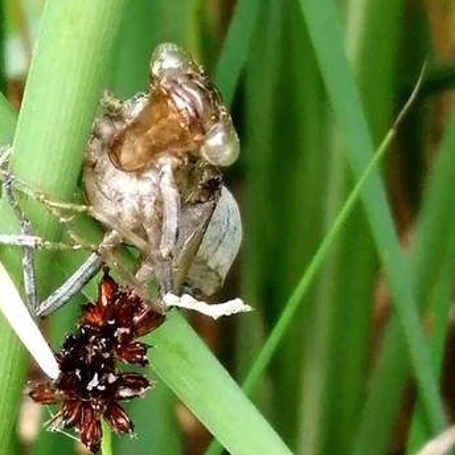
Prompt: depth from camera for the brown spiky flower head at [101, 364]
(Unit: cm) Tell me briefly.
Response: 9.2 centimetres or so.

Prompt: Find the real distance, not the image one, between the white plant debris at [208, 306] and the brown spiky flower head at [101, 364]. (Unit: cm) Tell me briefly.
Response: About 0.9 centimetres, straight-line.

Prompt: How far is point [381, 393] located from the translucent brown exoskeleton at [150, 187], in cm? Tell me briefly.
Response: Somewhere around 4.5 centimetres.

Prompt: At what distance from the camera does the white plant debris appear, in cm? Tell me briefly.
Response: Close to 9.6 centimetres.

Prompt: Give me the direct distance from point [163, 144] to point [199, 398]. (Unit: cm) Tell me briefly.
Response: About 2.7 centimetres, straight-line.

